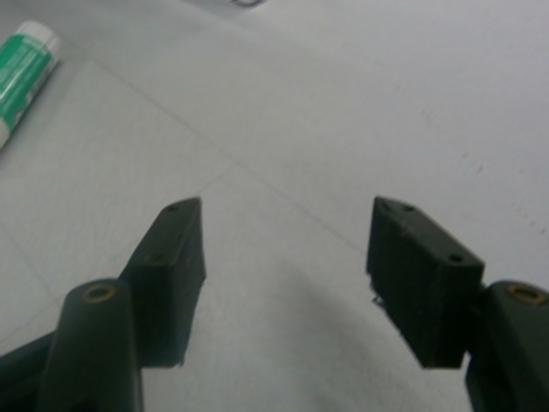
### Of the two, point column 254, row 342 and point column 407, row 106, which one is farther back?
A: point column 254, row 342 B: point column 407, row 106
B

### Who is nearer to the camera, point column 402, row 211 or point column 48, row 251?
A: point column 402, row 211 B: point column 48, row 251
A

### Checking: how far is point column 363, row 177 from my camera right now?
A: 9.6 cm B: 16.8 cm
B

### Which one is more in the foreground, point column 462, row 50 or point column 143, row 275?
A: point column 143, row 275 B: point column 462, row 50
A

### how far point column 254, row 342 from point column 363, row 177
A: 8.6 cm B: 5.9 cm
A

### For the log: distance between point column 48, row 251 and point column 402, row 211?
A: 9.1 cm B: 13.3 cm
B

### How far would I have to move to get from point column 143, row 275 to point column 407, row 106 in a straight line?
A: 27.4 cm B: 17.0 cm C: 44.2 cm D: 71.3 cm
B

